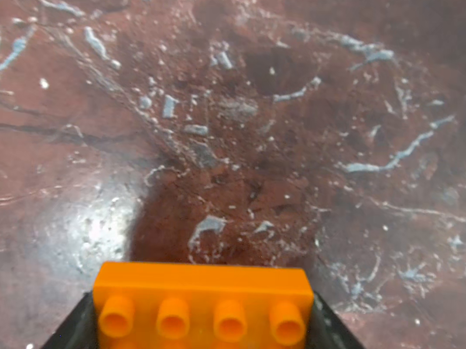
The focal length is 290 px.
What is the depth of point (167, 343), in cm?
8.7
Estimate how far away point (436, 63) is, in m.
0.09
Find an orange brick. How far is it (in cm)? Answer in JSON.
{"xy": [219, 321], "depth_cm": 8.2}
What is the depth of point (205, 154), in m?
0.10
